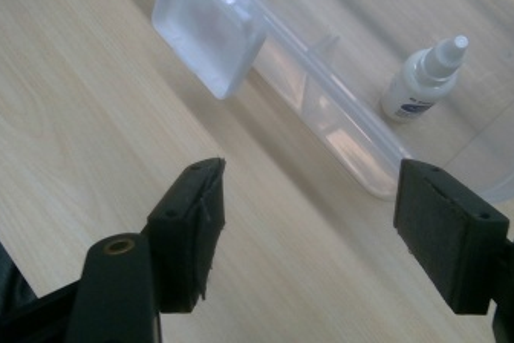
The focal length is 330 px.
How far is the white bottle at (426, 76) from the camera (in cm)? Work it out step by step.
Real span ≈ 2.9 cm
Edges: (407, 62), (449, 93)
Span in the image = √((449 − 407)² + (93 − 62)²) = 52 px
Depth = focal length × real span / span in the image = 330 × 2.9 / 52 = 18.4 cm
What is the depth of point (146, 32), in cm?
25.2
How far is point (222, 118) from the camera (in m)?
0.24
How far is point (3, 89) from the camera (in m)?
0.25
